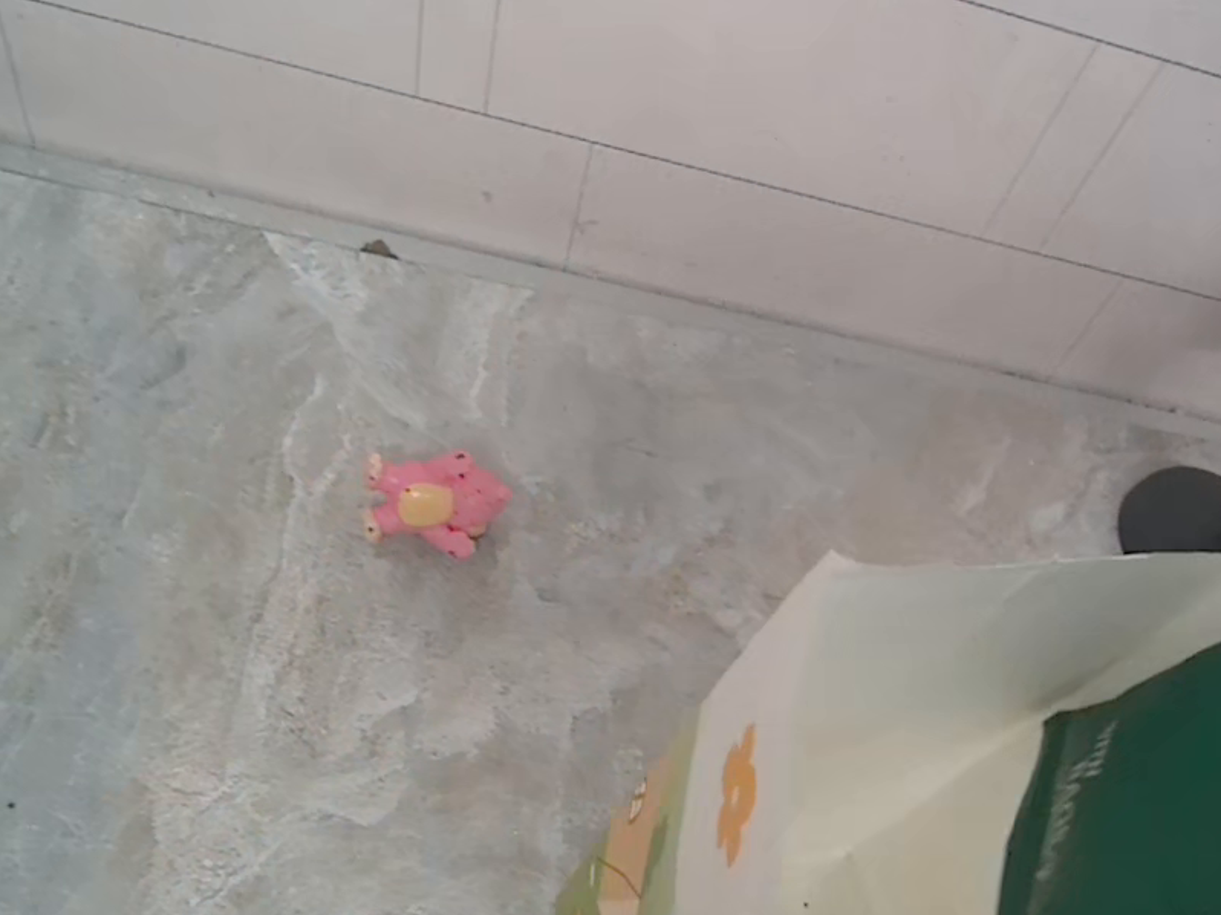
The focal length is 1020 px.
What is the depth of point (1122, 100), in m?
0.528
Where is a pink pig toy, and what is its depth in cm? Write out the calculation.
Position in the image: (449, 499)
Edge pixels: (384, 501), (502, 507)
Span in the image = sqrt((502 - 384)^2 + (507 - 501)^2) = 118 px
Physical span ≈ 5.2 cm
Depth = focal length * physical span / span in the image = 1020 * 5.2 / 118 = 44.9 cm
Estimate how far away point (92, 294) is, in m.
0.507
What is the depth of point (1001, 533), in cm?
56.6
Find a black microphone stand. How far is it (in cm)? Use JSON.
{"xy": [1183, 511], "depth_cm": 60.1}
